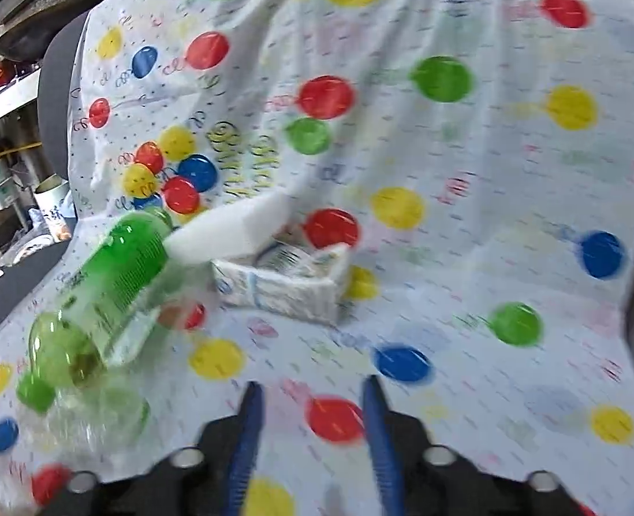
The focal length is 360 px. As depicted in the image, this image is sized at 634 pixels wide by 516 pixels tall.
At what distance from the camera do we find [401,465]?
0.235 ft

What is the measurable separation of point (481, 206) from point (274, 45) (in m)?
0.235

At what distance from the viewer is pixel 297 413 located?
218mm

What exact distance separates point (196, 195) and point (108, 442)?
25.8 centimetres

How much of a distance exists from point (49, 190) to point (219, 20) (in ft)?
3.393

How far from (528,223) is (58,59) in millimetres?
637

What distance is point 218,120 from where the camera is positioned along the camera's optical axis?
31.9 centimetres

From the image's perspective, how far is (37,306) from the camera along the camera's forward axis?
12.97 inches

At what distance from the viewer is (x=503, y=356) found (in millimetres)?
254

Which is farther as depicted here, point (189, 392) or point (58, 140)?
point (58, 140)

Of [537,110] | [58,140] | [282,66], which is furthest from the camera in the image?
[58,140]

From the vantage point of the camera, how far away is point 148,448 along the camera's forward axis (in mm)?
186

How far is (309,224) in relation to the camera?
33.5 cm

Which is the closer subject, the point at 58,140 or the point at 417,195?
the point at 417,195

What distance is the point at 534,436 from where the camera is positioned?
0.190 m

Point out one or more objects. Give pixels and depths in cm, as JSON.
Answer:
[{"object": "bottle", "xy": [104, 297], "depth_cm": 23.0}]

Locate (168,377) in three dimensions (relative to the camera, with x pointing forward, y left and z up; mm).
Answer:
(237, 111, -87)

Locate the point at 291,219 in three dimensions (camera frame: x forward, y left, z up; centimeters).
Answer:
(33.6, 2.4, 3.7)
